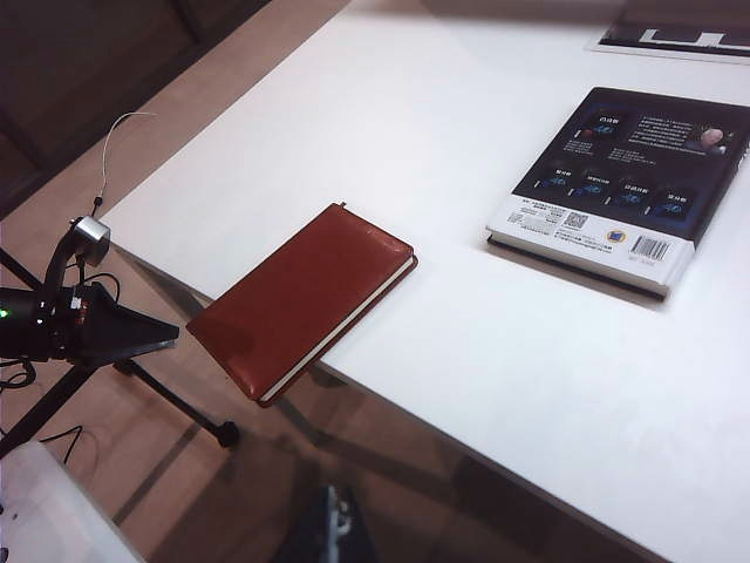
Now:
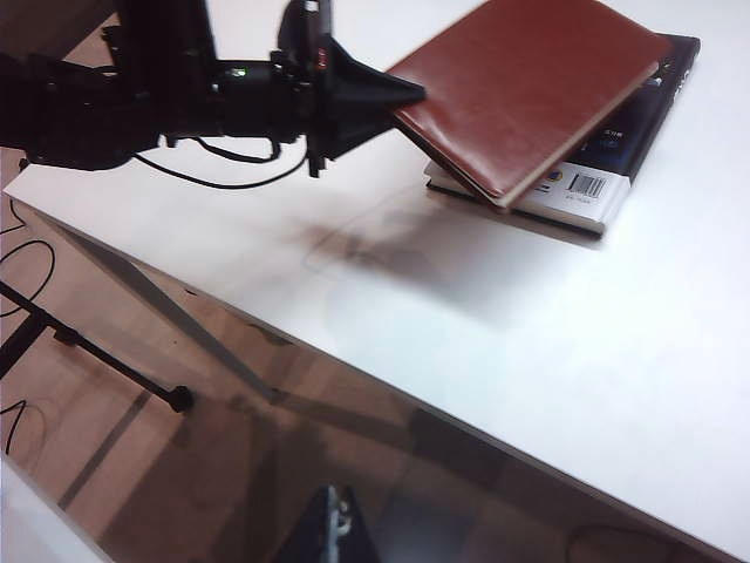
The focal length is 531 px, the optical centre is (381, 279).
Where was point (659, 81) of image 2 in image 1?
[723, 149]
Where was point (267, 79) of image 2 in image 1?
moved
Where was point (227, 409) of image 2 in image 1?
[272, 448]
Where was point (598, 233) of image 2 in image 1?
[661, 296]
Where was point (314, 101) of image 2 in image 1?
moved
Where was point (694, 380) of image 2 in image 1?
out of view
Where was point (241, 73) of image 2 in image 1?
moved
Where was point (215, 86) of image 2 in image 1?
moved
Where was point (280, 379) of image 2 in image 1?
[325, 422]
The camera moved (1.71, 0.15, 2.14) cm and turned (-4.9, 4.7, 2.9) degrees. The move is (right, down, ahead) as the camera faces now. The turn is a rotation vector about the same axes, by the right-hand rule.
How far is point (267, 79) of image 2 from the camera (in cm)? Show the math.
In image 1: it moved, so can't triangulate
Depth by eye ≈ 39.5 cm
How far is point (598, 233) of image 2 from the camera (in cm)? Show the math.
In image 1: (661, 296)
Lens distortion: small
With the camera's turn undone = (661, 296) rotated by (4.9, -4.7, -2.9) degrees = (607, 238)
Disparity in x = 607 - 598 = 9 px, too small to triangulate
Depth by eye ≈ 46.0 cm
